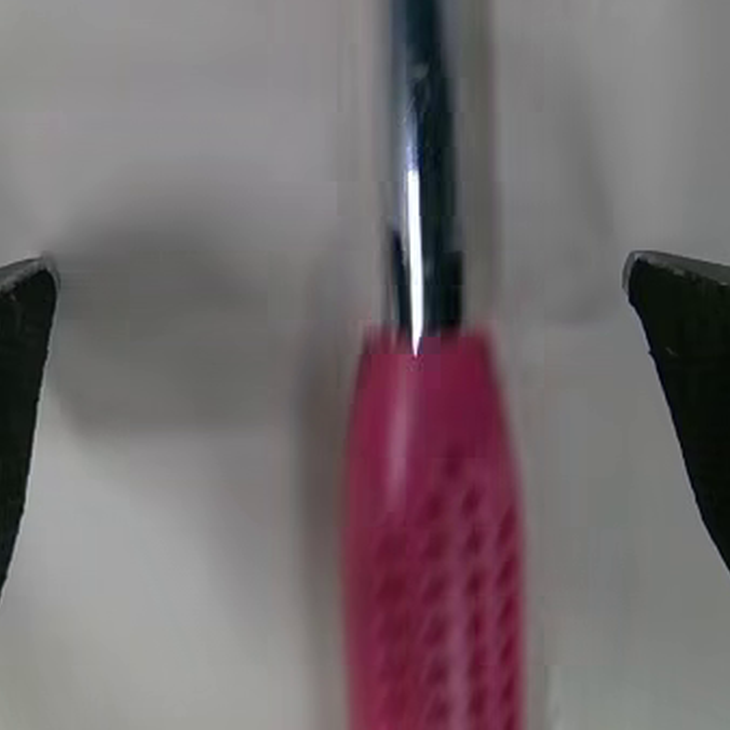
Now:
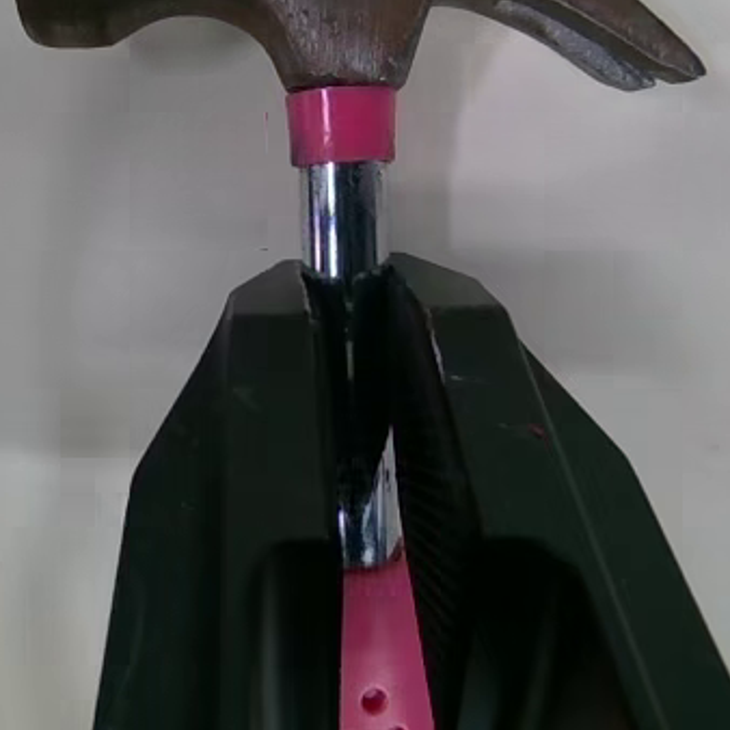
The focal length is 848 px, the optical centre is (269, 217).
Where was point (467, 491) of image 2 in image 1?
on the gripper
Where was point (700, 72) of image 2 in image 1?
moved
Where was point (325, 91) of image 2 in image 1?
moved
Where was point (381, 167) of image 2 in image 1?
moved
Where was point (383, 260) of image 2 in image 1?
on the gripper
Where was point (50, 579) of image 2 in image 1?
out of view
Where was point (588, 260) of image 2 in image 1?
out of view
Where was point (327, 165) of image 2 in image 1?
moved
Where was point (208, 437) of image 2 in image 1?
on the gripper
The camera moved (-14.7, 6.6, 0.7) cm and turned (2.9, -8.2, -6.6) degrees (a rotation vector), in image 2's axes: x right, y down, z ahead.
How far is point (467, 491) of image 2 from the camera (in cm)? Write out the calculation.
Match in image 1: it moves with the camera, so can't triangulate
Depth by eye ~ 6.2 cm
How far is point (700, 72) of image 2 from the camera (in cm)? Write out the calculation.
Match in image 1: it moved, so can't triangulate
Depth by eye ~ 10.3 cm
